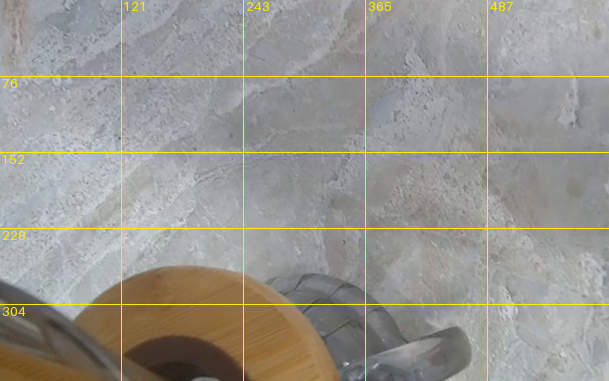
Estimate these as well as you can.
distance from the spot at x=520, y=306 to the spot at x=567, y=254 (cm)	3
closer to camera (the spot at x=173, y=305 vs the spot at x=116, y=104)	spot at x=173, y=305
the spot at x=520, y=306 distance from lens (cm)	23
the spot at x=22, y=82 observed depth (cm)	37
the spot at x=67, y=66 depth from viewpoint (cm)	35
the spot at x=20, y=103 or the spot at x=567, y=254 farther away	spot at x=20, y=103
